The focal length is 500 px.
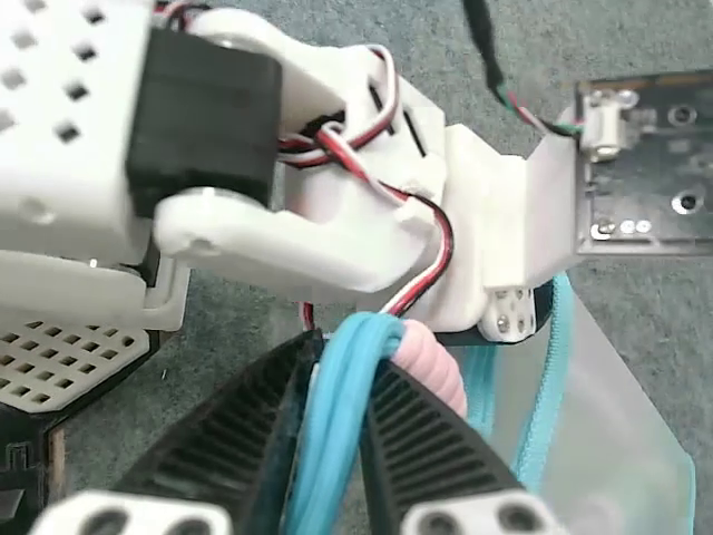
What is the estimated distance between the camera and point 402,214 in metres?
0.131

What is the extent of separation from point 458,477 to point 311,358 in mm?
50

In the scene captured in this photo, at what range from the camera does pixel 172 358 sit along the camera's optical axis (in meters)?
0.256

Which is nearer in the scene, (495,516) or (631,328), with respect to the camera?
(495,516)

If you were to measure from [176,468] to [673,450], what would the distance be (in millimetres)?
355

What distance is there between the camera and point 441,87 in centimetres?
35.4

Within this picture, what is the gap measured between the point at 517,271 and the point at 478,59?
26.7cm

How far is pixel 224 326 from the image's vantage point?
26.8 centimetres

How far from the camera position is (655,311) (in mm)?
362

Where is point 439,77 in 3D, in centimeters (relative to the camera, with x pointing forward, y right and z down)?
(35.6, 5.1, -13.5)

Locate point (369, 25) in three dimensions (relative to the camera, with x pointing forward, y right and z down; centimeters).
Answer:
(34.9, 0.1, -16.8)

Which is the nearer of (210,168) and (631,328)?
(210,168)

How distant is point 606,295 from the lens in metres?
0.352

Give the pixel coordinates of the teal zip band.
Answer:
[335,447]

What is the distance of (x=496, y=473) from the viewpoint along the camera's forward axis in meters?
0.085

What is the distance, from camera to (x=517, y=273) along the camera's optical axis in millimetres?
156

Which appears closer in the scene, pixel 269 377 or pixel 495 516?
pixel 495 516

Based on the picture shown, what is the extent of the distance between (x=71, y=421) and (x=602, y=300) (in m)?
0.326
